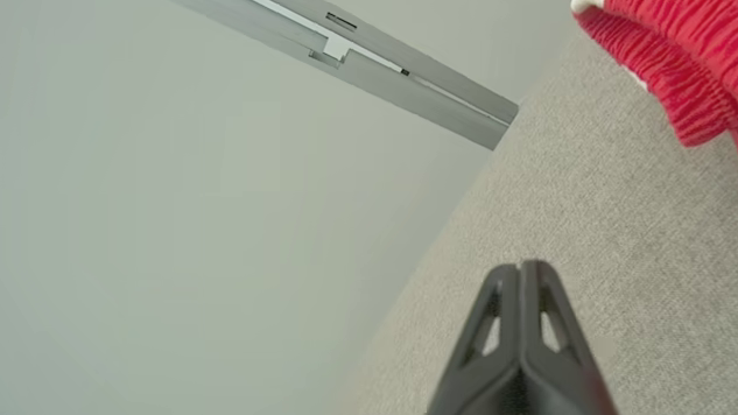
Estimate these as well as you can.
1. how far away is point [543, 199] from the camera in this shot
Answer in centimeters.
30.0 centimeters.
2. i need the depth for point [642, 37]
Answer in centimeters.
I'd estimate 16.7 centimeters.
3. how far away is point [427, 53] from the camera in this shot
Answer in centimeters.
Its depth is about 71.0 centimeters.
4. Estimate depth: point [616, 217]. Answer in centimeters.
Depth: 23.0 centimeters.
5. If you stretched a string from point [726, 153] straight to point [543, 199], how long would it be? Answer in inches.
My estimate is 4.9 inches.
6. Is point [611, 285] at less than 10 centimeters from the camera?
no
